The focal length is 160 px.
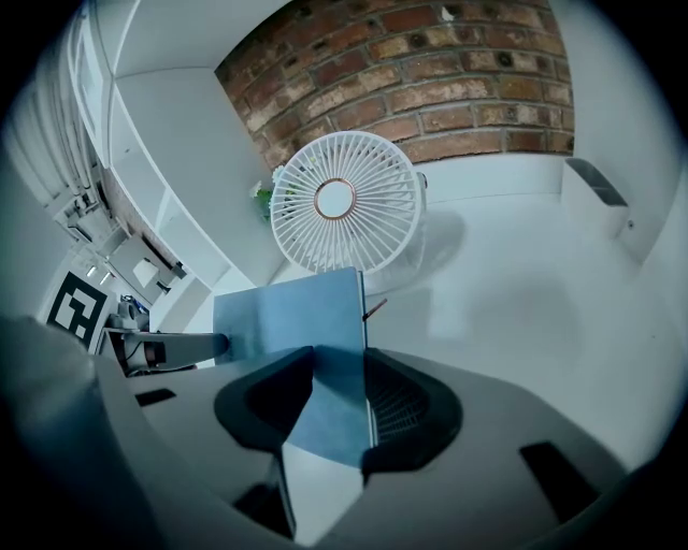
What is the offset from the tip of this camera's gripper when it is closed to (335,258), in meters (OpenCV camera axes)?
(0.002, -0.063, 0.037)

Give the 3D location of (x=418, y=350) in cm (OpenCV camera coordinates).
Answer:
(7.8, 8.2, 14.6)

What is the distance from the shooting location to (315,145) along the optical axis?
0.457ft

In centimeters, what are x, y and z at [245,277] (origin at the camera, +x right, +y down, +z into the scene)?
(-17.9, 1.4, 27.7)

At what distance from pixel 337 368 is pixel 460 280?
0.556ft

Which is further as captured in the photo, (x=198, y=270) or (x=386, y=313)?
(x=198, y=270)

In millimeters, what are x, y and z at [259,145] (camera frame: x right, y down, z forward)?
(-231, -351, 361)

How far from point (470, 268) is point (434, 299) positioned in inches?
2.59

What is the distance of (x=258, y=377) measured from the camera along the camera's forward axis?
0.061 metres

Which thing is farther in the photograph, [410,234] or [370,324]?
[370,324]

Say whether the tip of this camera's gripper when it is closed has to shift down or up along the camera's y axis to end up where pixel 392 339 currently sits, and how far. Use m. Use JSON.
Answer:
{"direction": "down", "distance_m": 0.023}

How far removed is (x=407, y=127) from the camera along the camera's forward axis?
0.860 feet

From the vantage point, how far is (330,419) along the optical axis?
0.104m

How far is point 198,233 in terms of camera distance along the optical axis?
0.377 m

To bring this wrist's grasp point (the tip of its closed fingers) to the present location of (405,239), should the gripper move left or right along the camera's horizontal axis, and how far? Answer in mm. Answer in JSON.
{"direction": "right", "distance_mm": 58}

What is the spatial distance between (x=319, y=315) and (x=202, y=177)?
0.299 metres

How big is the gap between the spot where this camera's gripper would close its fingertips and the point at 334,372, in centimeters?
2.3

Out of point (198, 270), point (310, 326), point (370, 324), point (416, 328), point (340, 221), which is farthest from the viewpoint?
point (198, 270)

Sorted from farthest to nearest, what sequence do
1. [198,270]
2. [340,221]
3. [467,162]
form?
[198,270], [467,162], [340,221]

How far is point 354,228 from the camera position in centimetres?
13.5

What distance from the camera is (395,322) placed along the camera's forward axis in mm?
175

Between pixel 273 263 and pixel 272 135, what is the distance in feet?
1.123

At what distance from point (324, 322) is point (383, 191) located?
0.373 feet

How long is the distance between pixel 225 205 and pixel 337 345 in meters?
0.295

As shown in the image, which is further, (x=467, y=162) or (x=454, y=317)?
(x=467, y=162)

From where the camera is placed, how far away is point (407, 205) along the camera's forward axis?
0.122 m

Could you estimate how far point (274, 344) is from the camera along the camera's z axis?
122 mm
